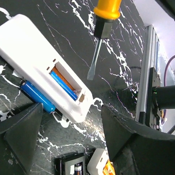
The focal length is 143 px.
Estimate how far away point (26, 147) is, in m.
0.105
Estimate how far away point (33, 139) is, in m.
0.122
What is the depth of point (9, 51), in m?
0.124
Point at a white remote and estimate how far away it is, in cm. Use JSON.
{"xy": [28, 47], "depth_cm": 13.5}
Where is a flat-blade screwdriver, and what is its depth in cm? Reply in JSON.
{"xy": [103, 22], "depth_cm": 10.1}
